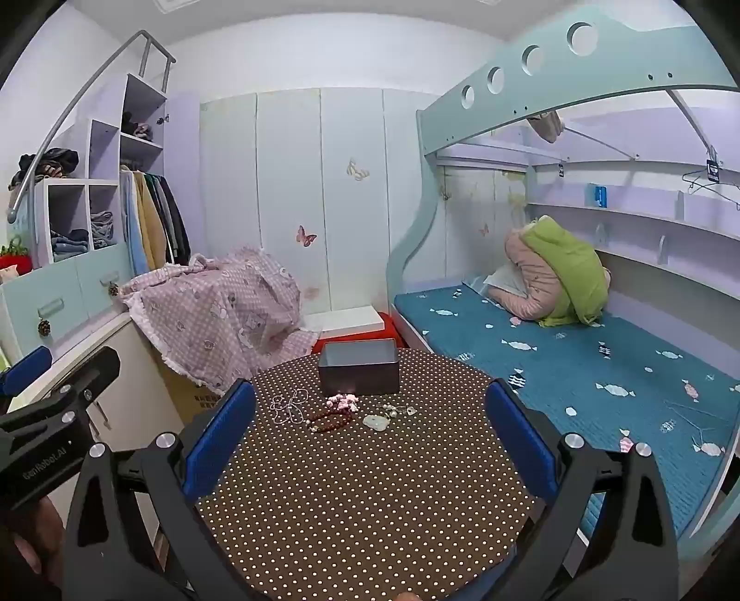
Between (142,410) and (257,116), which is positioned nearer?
(142,410)

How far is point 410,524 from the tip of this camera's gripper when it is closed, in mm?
251

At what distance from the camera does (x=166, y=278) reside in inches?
40.58

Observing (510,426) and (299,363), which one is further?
(299,363)

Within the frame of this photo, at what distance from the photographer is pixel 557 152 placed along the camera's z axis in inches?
55.18

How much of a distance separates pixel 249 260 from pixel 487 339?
123.4cm

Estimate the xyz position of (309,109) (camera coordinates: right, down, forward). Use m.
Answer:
(-0.367, -1.168, 1.427)

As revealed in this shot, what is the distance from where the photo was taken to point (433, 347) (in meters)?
1.252

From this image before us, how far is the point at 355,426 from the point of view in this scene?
42.7 centimetres

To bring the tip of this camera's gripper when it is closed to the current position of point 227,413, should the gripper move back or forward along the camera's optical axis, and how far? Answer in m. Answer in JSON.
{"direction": "back", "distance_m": 0.044}

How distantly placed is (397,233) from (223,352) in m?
1.260

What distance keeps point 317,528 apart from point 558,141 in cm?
226.8

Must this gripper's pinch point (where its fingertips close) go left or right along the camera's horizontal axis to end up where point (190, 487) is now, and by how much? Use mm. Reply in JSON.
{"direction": "left", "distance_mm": 49}

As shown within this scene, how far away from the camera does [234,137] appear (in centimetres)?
137.7

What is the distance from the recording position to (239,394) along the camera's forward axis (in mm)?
97

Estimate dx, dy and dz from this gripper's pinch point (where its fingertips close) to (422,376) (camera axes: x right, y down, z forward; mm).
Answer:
(103, 113, 422)

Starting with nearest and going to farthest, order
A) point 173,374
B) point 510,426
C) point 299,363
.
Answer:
point 510,426, point 299,363, point 173,374

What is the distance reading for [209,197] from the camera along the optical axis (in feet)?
4.767

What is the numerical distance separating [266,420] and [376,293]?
147.6cm

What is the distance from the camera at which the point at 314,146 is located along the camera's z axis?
4.964 ft

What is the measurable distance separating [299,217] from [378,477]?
1.559 meters

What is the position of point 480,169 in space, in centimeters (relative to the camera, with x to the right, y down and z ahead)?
(77.3, -91.9, 174.4)

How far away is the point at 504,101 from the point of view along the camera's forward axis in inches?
30.84

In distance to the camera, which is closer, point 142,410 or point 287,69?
point 142,410

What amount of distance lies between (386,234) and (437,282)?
1.611 feet

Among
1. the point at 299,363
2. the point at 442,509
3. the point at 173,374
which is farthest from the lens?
the point at 173,374

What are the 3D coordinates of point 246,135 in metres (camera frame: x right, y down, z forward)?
(-0.746, -1.000, 1.393)
